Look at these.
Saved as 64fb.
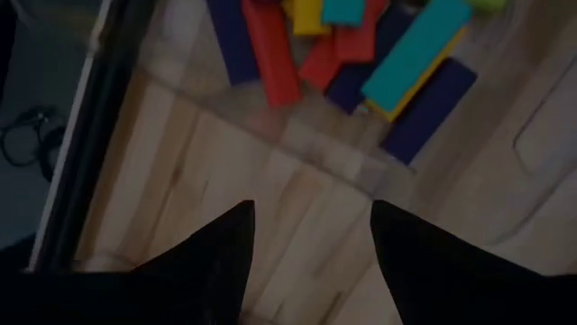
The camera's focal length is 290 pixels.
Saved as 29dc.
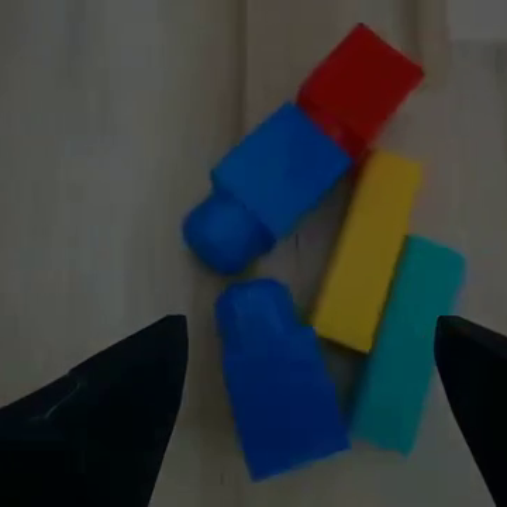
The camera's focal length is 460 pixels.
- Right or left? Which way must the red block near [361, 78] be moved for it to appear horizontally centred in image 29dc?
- Left
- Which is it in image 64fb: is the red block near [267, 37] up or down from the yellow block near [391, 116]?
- Up
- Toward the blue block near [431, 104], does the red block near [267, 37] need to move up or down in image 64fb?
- Down
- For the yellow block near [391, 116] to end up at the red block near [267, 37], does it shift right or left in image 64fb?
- Left
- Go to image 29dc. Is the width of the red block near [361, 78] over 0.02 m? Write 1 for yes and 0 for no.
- 1
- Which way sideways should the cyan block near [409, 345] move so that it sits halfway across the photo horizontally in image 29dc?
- Left
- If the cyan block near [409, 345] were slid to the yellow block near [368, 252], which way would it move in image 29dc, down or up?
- Up
